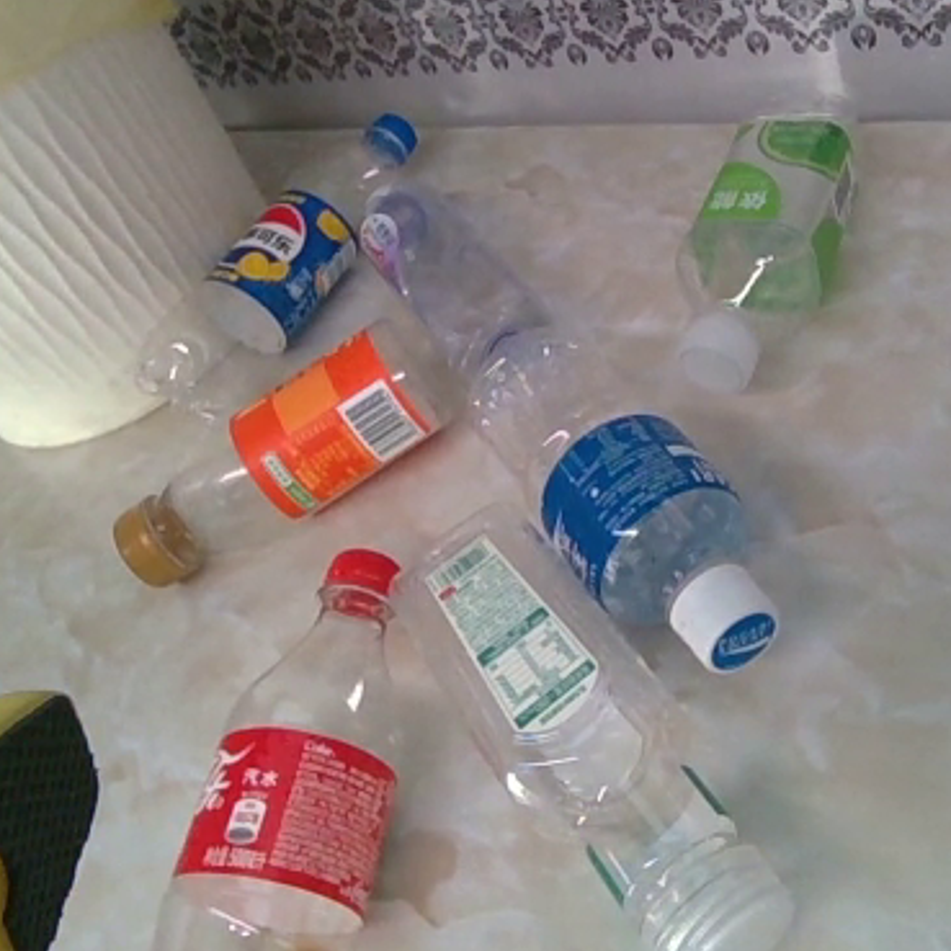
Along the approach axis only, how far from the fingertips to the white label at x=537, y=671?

172 mm.

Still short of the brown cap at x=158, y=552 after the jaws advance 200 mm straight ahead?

Yes.

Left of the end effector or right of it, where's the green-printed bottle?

Right.

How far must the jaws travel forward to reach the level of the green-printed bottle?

343 mm.

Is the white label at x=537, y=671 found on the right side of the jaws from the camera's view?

No.

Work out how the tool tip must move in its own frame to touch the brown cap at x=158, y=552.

Left 188 mm / down 203 mm / forward 302 mm.

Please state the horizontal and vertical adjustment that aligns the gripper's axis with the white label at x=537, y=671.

Left 13 mm / down 151 mm.

